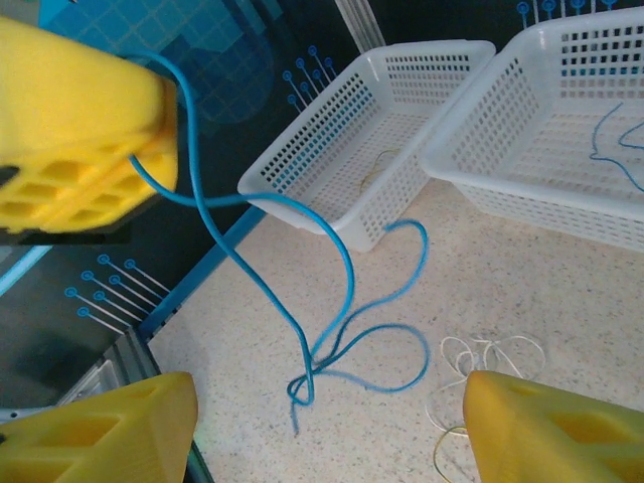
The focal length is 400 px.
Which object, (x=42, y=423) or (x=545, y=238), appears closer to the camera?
(x=42, y=423)

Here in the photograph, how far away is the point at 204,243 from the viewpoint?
75.8 cm

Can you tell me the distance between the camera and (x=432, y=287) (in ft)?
1.493

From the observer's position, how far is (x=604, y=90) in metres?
0.468

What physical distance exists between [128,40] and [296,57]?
292 millimetres

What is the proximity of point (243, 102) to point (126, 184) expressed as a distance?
645 mm

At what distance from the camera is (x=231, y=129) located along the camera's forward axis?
2.342 ft

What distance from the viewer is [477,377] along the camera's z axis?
8.7cm

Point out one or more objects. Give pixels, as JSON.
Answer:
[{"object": "blue cable", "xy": [342, 302]}]

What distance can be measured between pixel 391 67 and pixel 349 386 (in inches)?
20.26

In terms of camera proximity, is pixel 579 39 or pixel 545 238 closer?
pixel 545 238

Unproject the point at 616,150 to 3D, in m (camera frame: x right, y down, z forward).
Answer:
(0.325, -0.106, 0.433)

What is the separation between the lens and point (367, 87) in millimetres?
693

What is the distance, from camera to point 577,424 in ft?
0.236

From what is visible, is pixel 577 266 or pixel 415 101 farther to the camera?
pixel 415 101

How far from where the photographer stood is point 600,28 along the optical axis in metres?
0.434

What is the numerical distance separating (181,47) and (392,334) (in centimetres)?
54.4

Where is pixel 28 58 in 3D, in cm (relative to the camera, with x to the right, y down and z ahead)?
(-6.4, -4.0, 8.4)
